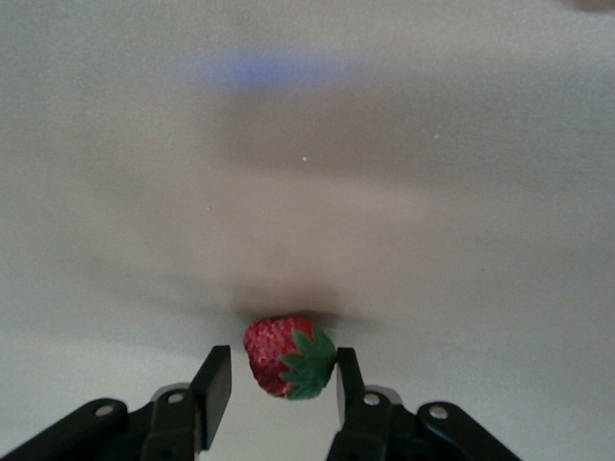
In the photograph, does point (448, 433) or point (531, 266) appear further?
point (531, 266)

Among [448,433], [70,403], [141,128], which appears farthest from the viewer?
[70,403]

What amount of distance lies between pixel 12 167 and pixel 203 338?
9.6 centimetres

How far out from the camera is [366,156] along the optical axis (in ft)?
0.389

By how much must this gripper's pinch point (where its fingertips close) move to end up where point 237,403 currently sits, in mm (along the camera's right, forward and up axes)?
(-25, 19, -25)

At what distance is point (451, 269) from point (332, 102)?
2.92 inches

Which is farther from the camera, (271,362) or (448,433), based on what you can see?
(271,362)

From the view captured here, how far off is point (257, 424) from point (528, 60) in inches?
7.57

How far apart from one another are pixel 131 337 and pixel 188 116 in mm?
106

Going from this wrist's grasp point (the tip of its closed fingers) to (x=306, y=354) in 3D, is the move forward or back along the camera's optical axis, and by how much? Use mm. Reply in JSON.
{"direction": "back", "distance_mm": 27}

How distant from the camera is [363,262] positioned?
0.453 feet

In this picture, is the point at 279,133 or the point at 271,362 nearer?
the point at 279,133

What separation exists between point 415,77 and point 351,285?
7.7cm

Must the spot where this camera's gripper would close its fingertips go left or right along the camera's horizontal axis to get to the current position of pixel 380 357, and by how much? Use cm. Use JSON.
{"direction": "right", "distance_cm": 4.1}

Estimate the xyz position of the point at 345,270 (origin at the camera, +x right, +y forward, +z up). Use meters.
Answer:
(0.013, 0.140, -0.014)

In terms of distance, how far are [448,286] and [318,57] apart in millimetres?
94

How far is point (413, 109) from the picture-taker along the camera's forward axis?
0.363 ft

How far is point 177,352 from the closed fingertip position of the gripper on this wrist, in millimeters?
50

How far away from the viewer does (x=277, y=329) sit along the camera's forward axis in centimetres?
14.2

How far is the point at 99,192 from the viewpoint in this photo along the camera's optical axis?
0.430 ft

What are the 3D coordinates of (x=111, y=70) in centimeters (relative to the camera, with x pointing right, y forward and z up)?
(-5.9, 11.1, 4.9)

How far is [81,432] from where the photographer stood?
9.9 centimetres

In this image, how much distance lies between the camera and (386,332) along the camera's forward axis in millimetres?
154

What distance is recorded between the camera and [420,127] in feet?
0.371

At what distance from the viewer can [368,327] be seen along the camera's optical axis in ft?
0.503

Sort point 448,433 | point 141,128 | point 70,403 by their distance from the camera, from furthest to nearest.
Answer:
point 70,403
point 141,128
point 448,433

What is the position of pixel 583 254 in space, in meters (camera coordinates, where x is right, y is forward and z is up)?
(0.097, 0.130, -0.008)
